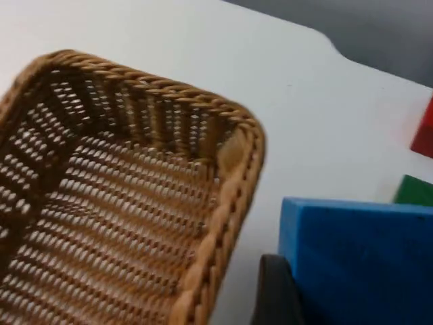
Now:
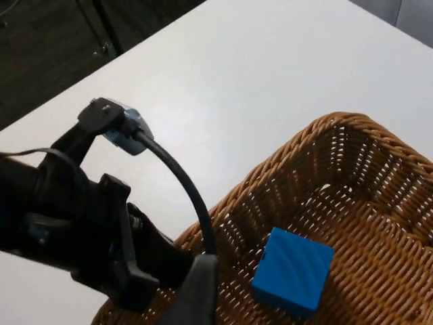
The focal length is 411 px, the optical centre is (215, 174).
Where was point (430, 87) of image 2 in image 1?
[245, 42]
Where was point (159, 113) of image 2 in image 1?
out of view
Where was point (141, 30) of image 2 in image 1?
out of view
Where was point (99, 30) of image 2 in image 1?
out of view
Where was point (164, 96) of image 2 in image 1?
out of view
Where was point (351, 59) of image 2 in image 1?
[169, 31]
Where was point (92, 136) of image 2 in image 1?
moved
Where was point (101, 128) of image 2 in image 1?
moved
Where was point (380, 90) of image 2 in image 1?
[201, 56]
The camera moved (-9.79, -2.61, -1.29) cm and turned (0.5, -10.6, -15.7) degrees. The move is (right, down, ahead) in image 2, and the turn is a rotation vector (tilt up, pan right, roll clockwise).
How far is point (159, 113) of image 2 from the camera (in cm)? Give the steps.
Match in image 1: out of view, so can't triangulate
Depth: about 60.3 cm
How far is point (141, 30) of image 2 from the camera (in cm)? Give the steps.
Match in image 1: out of view, so can't triangulate
Depth: about 189.4 cm
